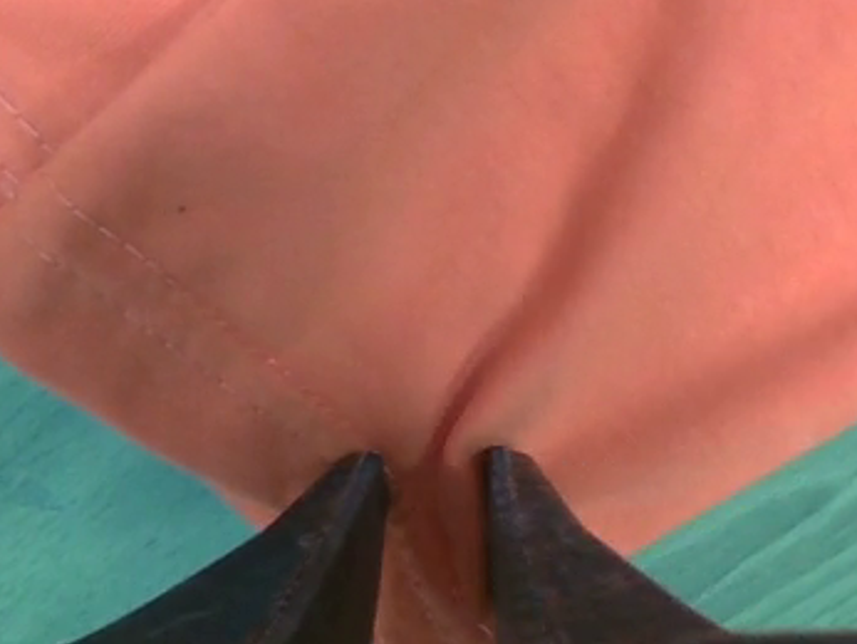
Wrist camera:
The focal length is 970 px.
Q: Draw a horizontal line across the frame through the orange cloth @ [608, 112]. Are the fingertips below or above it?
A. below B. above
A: A.
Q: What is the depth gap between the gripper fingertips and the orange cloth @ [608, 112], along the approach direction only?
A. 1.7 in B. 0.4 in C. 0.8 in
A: C.
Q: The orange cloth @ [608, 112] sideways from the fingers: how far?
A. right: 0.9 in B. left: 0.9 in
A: A.
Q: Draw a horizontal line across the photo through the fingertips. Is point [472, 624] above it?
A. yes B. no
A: B.
